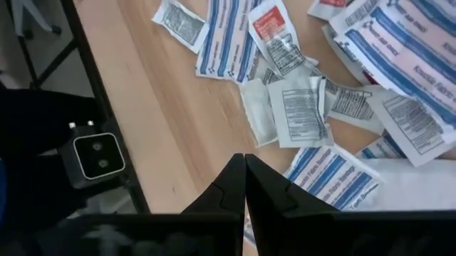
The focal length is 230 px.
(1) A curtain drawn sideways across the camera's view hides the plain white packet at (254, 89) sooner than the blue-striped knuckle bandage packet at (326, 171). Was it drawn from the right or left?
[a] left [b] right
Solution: [a] left
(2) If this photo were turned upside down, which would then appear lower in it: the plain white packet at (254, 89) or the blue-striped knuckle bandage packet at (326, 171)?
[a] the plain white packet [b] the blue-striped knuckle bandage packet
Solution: [a] the plain white packet
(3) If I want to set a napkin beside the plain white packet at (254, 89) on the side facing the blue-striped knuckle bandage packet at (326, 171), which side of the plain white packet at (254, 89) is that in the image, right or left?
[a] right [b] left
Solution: [a] right
